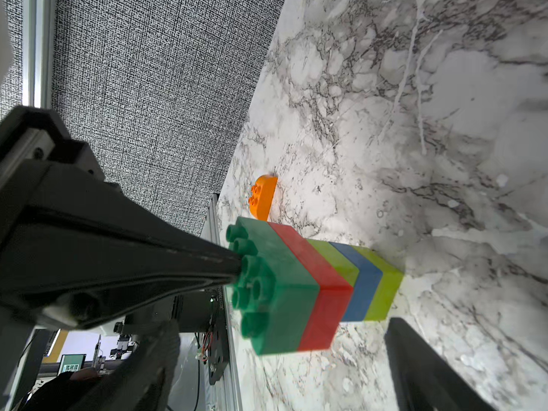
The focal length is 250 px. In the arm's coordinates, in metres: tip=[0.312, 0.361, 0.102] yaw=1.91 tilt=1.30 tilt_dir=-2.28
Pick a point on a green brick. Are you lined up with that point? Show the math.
Green brick: at (279, 288)
Going straight down, the gripper lands at: (430, 342)
Offset right in the picture ≈ 0.003 m
Offset up in the picture ≈ 0.016 m
Picture right, in the arm's axes = (cos(yaw), sin(yaw)) = (cos(1.91), sin(1.91)) = (-0.333, 0.943)
Picture up, in the arm's axes = (-sin(yaw), cos(yaw)) = (-0.943, -0.333)
Move = offset right * picture right + offset up * picture up = 0.003 * (-0.333, 0.943) + 0.016 * (-0.943, -0.333) = (-0.016, -0.002) m
New position = tip + move = (0.312, 0.361) + (-0.016, -0.002) = (0.296, 0.359) m
Length of the move = sqrt((-0.016)^2 + (-0.002)^2) = 0.016 m
Lined up (within 0.02 m)? 0.016 < 0.02, so yes
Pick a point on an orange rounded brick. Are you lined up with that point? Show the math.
Orange rounded brick: at (262, 195)
Going straight down, the gripper lands at: (430, 342)
Offset right in the picture ≈ -0.183 m
Offset up in the picture ≈ 0.169 m
Picture right, in the arm's axes = (cos(yaw), sin(yaw)) = (cos(1.91), sin(1.91)) = (-0.333, 0.943)
Picture up, in the arm's axes = (-sin(yaw), cos(yaw)) = (-0.943, -0.333)
Move = offset right * picture right + offset up * picture up = -0.183 * (-0.333, 0.943) + 0.169 * (-0.943, -0.333) = (-0.098, -0.229) m
New position = tip + move = (0.312, 0.361) + (-0.098, -0.229) = (0.214, 0.132) m
Length of the move = sqrt((-0.098)^2 + (-0.229)^2) = 0.249 m
Lined up (within 0.02 m)? 0.249 >= 0.02, so no
